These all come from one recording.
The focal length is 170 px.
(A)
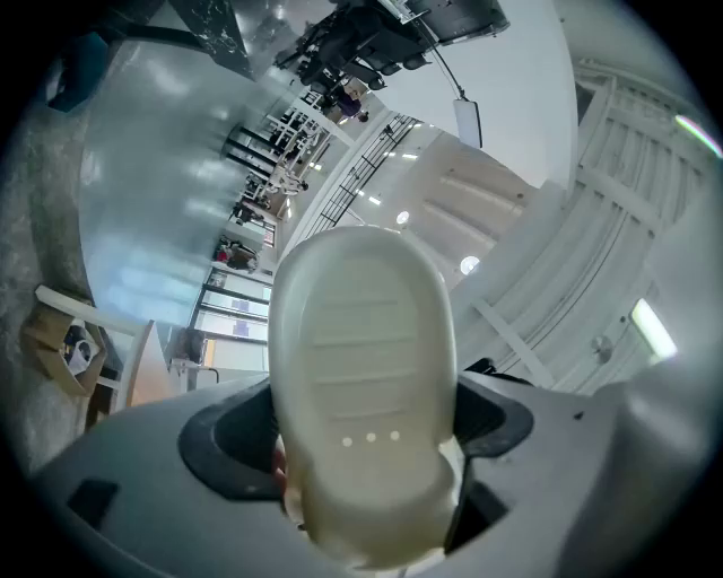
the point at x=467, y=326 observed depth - 5.4 ft
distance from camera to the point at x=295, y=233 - 20.4 ft
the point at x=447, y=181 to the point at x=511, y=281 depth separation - 15.3 ft
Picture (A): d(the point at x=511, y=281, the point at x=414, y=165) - 22.7 ft
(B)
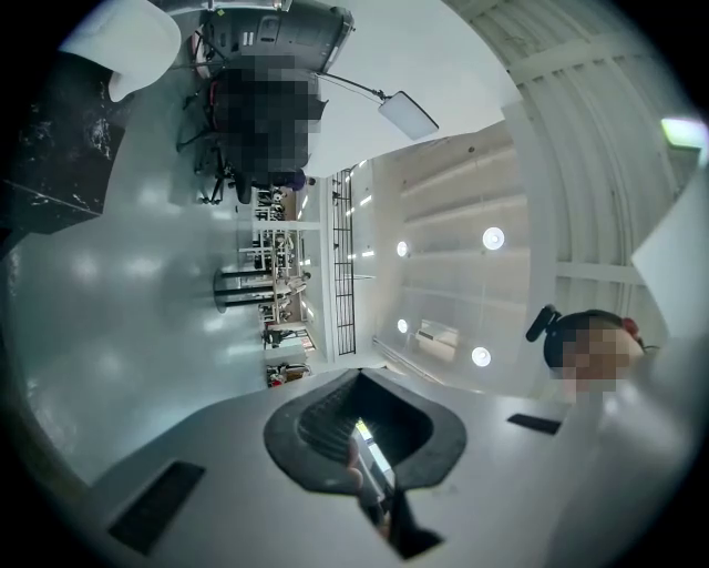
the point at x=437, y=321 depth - 19.4 ft
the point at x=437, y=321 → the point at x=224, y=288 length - 20.9 ft
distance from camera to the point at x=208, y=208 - 4.7 ft
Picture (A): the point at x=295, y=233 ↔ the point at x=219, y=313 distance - 12.9 ft
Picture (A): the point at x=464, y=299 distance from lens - 5.2 ft
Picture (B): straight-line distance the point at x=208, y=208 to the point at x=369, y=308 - 21.7 ft
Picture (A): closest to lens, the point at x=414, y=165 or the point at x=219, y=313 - The point at x=219, y=313
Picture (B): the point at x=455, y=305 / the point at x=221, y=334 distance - 20.3 ft
